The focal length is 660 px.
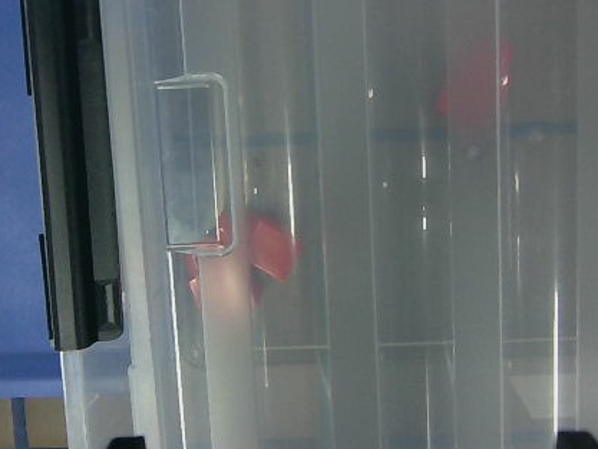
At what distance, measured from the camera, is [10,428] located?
19.87 inches

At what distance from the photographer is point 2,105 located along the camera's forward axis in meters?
0.465

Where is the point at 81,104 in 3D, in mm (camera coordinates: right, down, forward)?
(-99, -55, 300)

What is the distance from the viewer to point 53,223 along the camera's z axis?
302 mm

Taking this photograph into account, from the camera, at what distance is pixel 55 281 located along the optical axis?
30.7 cm

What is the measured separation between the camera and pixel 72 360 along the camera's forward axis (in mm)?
314

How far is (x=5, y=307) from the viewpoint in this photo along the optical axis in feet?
1.599

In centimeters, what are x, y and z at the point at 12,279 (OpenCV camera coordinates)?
(-20.9, 4.0, 48.4)

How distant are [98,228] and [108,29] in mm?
93

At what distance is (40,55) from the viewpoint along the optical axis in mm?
292

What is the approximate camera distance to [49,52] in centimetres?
29.2

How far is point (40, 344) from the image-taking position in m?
0.492

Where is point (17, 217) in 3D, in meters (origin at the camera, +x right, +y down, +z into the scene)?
(-0.202, -0.005, 0.477)

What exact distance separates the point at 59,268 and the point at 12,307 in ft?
0.693
